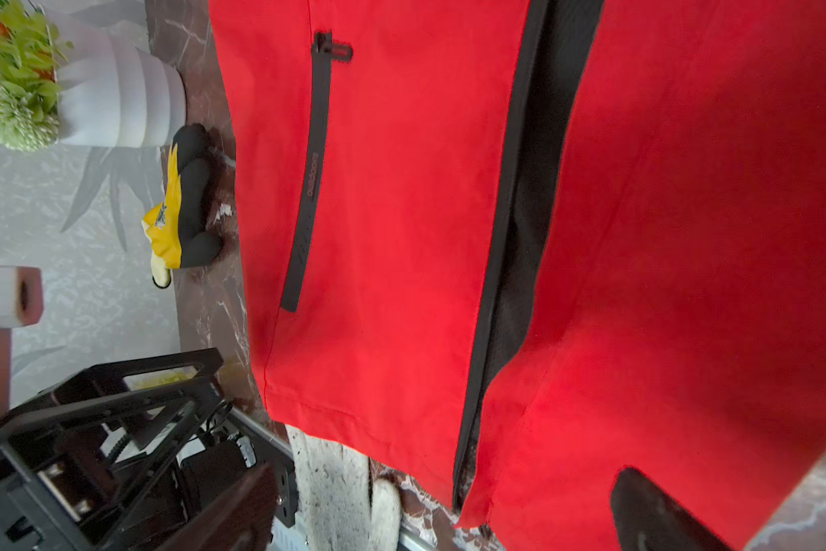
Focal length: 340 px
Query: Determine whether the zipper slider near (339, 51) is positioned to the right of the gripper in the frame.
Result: No.
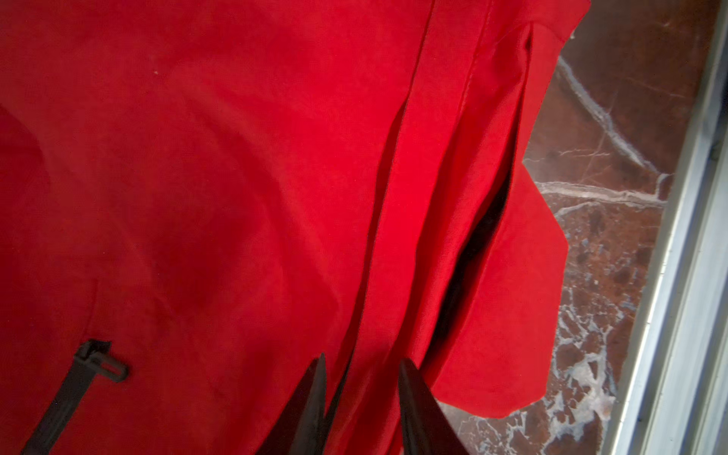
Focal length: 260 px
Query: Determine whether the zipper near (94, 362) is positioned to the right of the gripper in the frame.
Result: No.
